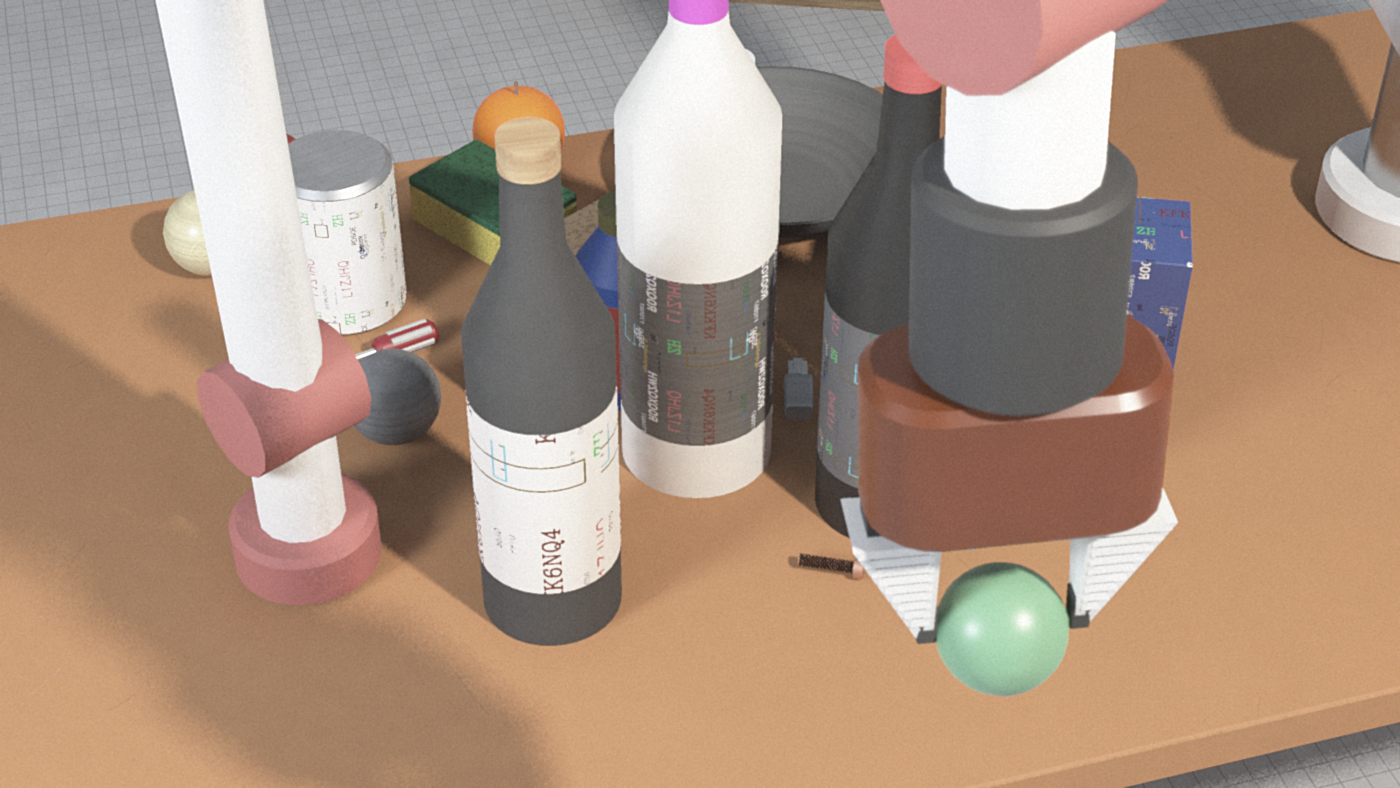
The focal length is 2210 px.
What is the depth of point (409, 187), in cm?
146.0
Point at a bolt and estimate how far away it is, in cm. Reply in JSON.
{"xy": [832, 564], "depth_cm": 121.9}
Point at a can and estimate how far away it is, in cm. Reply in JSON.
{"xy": [350, 228], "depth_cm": 132.8}
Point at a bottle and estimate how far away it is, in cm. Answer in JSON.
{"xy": [542, 412], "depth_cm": 107.5}
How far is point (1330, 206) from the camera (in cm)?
146.3
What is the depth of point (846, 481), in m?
1.221
